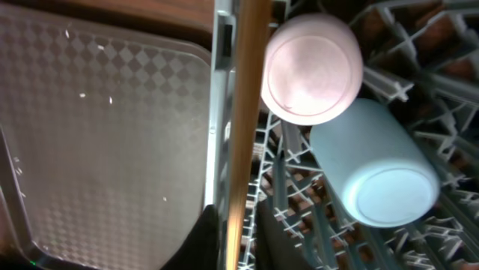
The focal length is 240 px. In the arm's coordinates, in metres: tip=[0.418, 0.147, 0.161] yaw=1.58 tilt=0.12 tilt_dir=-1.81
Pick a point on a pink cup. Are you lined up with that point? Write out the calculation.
Pink cup: at (313, 61)
Going straight down, the gripper lands at: (257, 105)
Gap right in the picture ≈ 0.033 m
Gap up in the picture ≈ 0.055 m
Picture right, in the arm's axes = (cos(yaw), sin(yaw)) = (cos(1.58), sin(1.58)) = (-0.009, 1.000)
Picture up, in the arm's axes = (-sin(yaw), cos(yaw)) = (-1.000, -0.009)
Move = gap right * picture right + gap up * picture up = 0.033 * (-0.009, 1.000) + 0.055 * (-1.000, -0.009) = (-0.055, 0.033) m
Target = tip + move = (0.418, 0.147) + (-0.055, 0.033) = (0.363, 0.180) m
Length of the move = sqrt((-0.055)^2 + 0.033^2) = 0.064 m
Lined up (within 0.02 m)? 0.064 >= 0.02, so no
